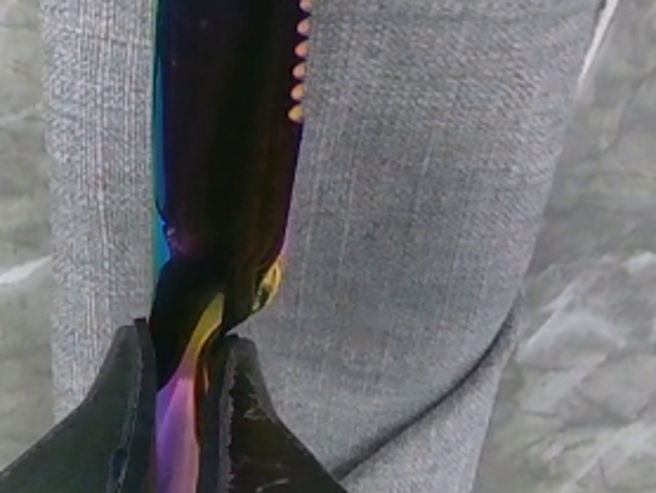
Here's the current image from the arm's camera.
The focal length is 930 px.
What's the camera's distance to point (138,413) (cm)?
approx. 10.3 centimetres
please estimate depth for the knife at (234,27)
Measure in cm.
approx. 11.9 centimetres
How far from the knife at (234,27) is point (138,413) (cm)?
approx. 5.1 centimetres
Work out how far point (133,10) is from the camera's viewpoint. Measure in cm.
approx. 13.6 centimetres
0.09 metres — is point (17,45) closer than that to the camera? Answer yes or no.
no
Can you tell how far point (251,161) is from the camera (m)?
approx. 0.127 metres
